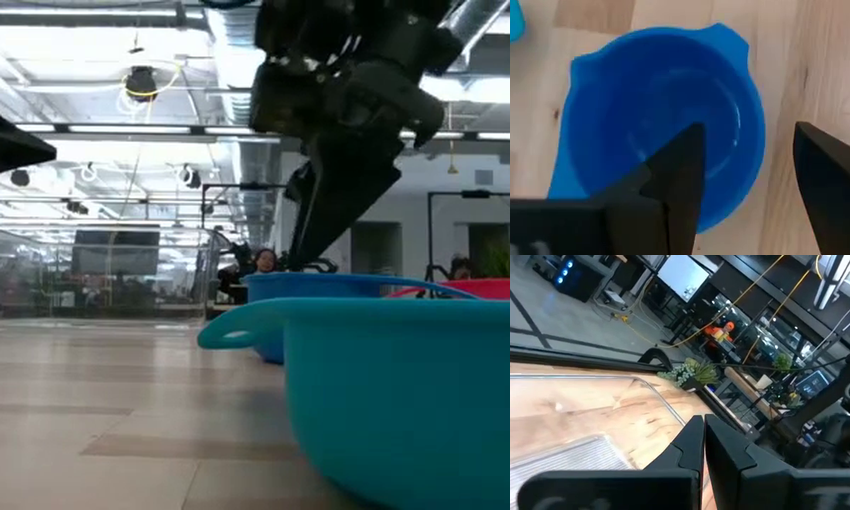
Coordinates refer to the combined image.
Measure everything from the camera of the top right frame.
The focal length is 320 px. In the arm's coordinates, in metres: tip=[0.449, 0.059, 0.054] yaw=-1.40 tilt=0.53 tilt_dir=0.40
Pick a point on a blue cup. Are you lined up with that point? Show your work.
Blue cup: at (648, 114)
Spot straight below the gripper: (758, 135)
Gap right in the picture: about -0.055 m
Gap up in the picture: about 0.011 m
Picture right, in the arm's axes = (cos(yaw), sin(yaw)) = (cos(-1.40), sin(-1.40)) = (0.170, -0.985)
Picture up, in the arm's axes = (-sin(yaw), cos(yaw)) = (0.985, 0.170)
Move = gap right * picture right + gap up * picture up = -0.055 * (0.170, -0.985) + 0.011 * (0.985, 0.170) = (0.001, 0.056) m
Goal = tip + move = (0.449, 0.059) + (0.001, 0.056) = (0.450, 0.115) m
Length of the move = sqrt(0.001^2 + 0.056^2) = 0.056 m
Lined up (within 0.02 m)? 0.056 >= 0.02, so no
